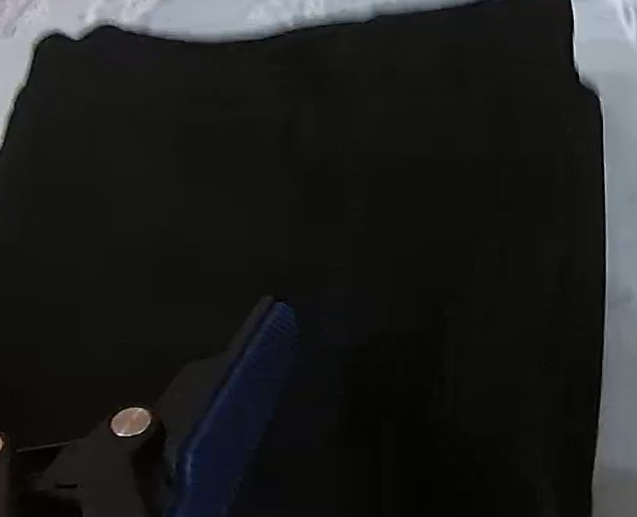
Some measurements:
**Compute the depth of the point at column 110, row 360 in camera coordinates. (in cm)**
Approximately 22 cm.

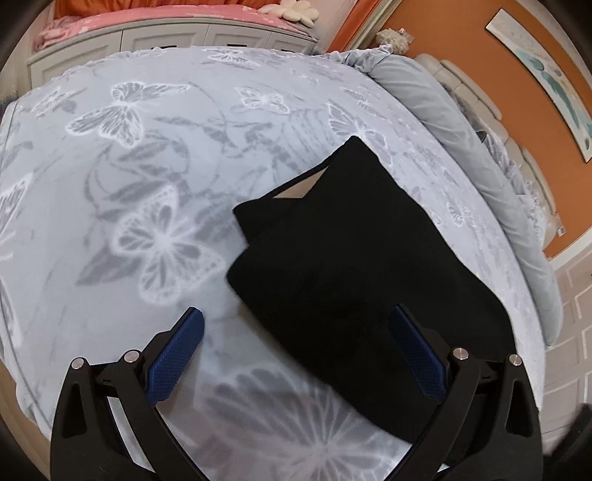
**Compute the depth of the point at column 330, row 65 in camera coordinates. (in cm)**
Approximately 56 cm.

